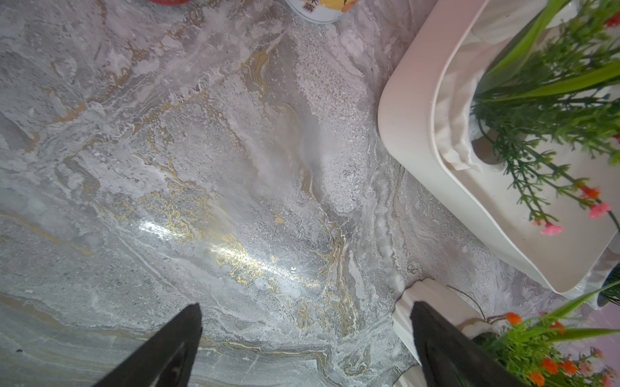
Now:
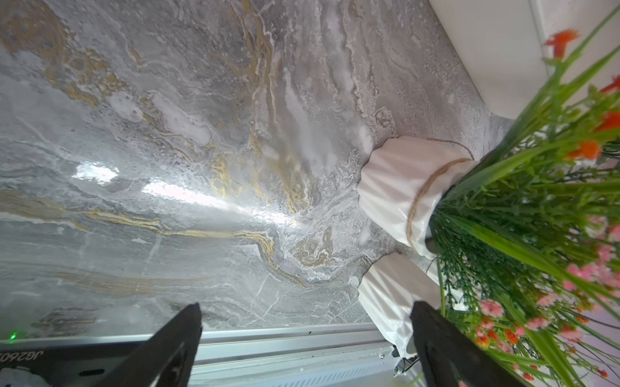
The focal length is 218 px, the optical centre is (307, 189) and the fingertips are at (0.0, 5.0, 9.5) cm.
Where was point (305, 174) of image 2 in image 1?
[356, 309]
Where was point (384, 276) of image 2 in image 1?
[409, 384]
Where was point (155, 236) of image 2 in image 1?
[255, 356]
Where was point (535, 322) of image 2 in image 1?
out of view
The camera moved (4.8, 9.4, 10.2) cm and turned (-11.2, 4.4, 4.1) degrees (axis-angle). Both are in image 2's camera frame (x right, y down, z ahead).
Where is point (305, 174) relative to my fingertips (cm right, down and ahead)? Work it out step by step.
Match in image 1: (356, 309)
Lens distortion: small, but non-square pixels can throw off triangulation
Depth by eye: about 19.8 cm
Right of the camera = (x - centre x) * depth / focal length = (305 - 307) * 19.8 / 218 = -0.2 cm
Down from the camera = (y - centre y) * depth / focal length = (174 - 189) * 19.8 / 218 = -1.4 cm
From the fingertips = (right, down, depth) - fingertips = (-0.2, -1.4, 19.8) - (0.0, 5.0, 9.5) = (-0.2, -6.4, 10.3) cm
Is that point where the fingertips would close? no
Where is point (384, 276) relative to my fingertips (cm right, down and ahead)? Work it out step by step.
Match in image 1: (409, 384)
Lens distortion: small, but non-square pixels can throw off triangulation
Depth by eye: about 27.5 cm
Right of the camera: about 9.8 cm
Down from the camera: about 10.3 cm
From the fingertips = (right, down, depth) - fingertips = (9.8, 10.3, 27.5) - (0.0, 5.0, 9.5) = (9.8, 5.3, 18.0) cm
Is that point where the fingertips would close? no
